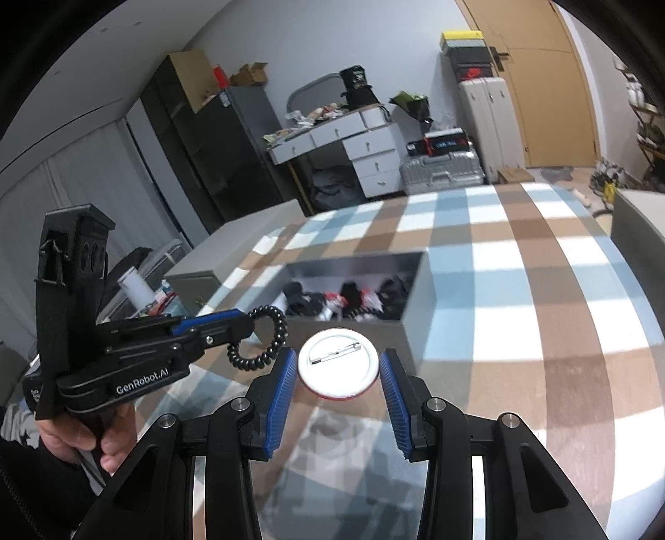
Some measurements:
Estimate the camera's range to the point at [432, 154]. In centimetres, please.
121.5 cm.
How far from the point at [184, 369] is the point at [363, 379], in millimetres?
97 mm.
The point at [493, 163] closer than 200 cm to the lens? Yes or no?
Yes.
